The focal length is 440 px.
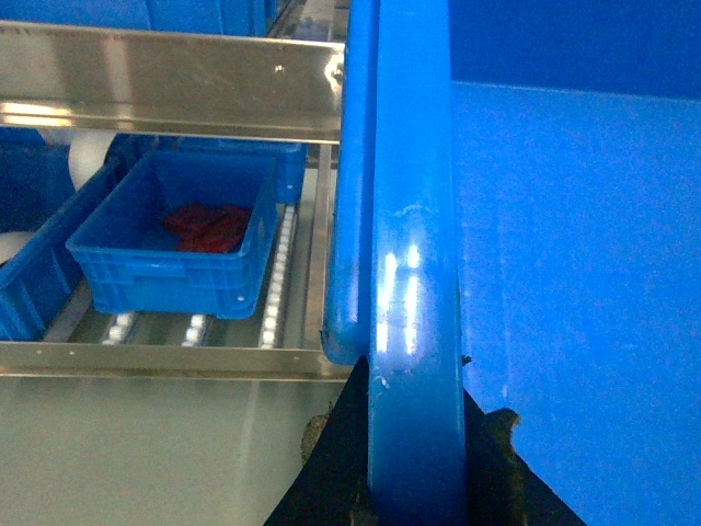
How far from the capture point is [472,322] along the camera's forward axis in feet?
0.765

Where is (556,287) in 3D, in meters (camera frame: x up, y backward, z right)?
(-0.008, -0.245, 0.109)

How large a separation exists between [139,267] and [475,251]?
74.4 cm

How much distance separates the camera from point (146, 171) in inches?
41.93

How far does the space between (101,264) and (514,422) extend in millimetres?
900

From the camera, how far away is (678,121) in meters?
0.288

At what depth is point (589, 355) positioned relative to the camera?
9.24 inches

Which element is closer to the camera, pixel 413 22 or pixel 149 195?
pixel 413 22

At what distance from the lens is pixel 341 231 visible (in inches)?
3.48

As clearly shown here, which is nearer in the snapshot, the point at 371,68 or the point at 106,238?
the point at 371,68

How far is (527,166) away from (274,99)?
0.946ft

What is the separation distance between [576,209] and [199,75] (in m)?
0.368

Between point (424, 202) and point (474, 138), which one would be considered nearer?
point (424, 202)

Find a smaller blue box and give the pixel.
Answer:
[165,247]

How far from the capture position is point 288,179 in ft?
3.948

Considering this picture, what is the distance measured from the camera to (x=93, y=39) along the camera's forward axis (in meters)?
0.407

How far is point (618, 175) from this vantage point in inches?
10.65

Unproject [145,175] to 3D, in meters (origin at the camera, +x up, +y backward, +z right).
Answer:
(0.235, -1.061, -0.519)
